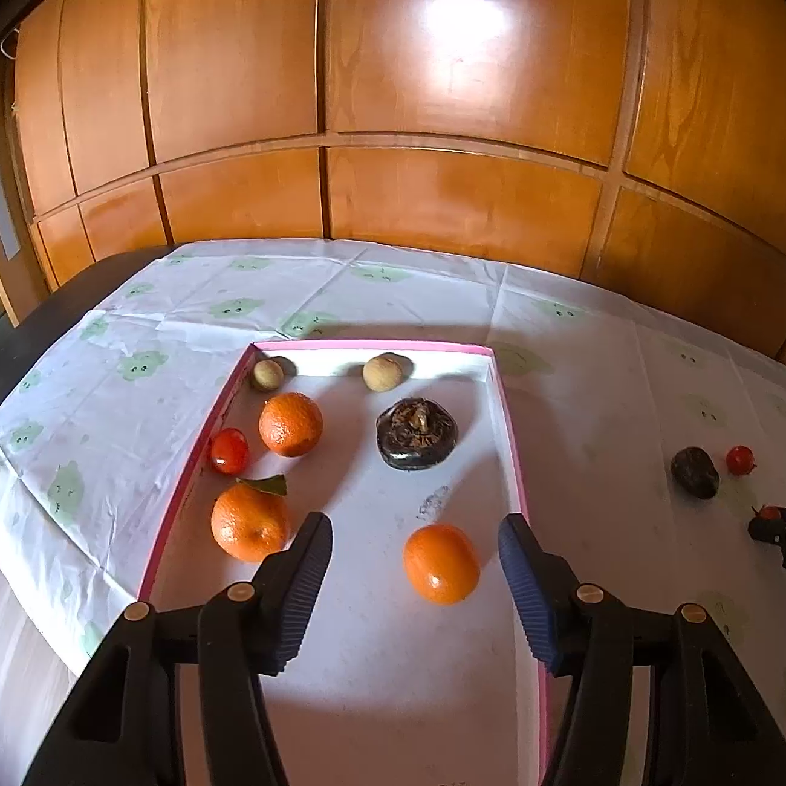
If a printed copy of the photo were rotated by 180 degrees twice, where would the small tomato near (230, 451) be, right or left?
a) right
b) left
b
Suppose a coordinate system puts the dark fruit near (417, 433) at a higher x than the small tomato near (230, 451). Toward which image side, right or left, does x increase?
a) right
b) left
a
